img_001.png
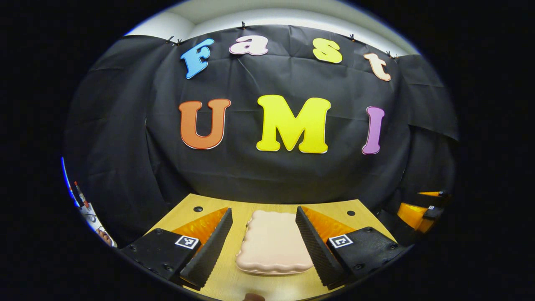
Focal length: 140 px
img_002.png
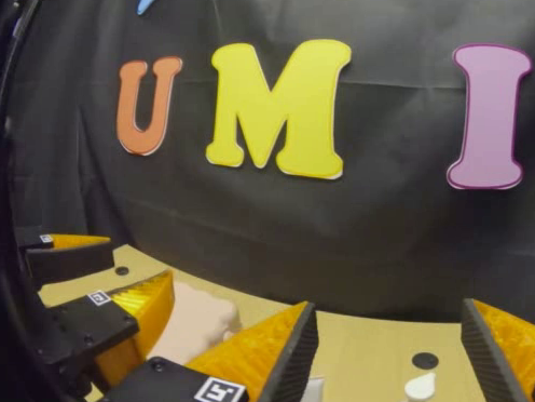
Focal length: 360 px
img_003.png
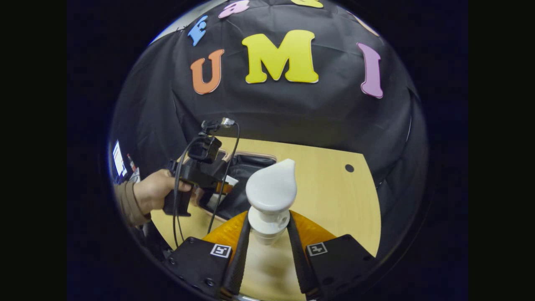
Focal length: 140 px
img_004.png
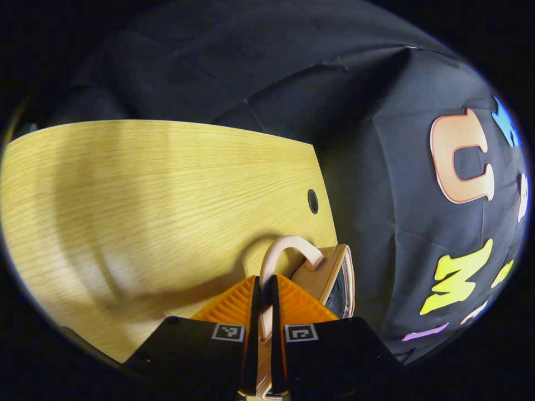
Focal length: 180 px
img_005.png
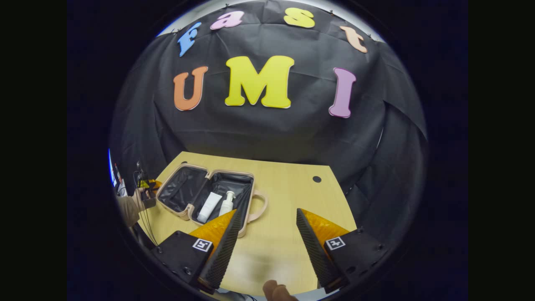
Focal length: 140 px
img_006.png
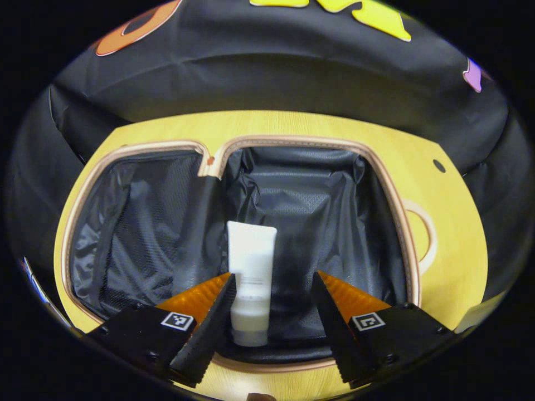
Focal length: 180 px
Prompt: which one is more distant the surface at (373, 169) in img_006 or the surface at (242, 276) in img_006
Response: the surface at (373, 169) in img_006

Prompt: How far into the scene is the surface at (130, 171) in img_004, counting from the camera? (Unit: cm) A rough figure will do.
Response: 8 centimetres

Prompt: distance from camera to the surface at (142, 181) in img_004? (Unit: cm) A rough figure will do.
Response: 9 centimetres

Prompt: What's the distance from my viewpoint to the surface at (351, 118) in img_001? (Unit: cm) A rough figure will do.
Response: 52 centimetres

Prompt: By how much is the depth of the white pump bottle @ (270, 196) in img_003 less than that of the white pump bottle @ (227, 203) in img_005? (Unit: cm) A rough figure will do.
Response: 42 centimetres

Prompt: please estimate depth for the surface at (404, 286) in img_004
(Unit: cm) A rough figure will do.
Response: 37 centimetres

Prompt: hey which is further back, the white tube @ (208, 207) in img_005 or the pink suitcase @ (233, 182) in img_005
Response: the pink suitcase

